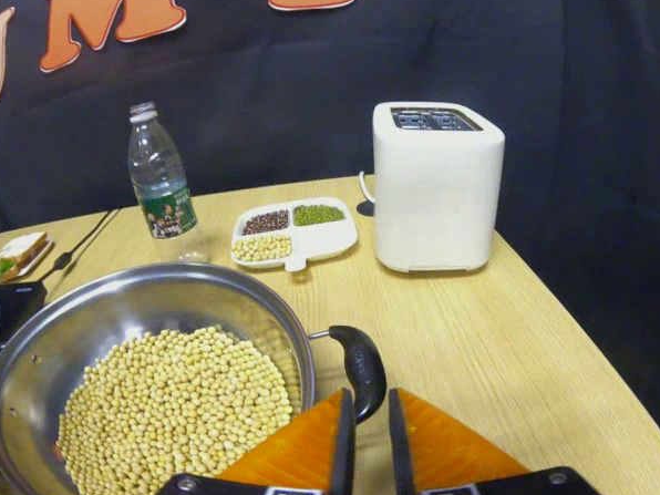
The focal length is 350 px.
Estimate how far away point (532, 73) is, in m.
0.61
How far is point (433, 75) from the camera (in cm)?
61.8
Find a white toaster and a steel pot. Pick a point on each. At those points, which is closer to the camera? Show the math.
White toaster: at (436, 187), depth ≈ 29.7 cm
Steel pot: at (142, 303), depth ≈ 25.8 cm
Depths: 25.8 < 29.7
Closer: steel pot
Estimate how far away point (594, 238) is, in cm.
64.5
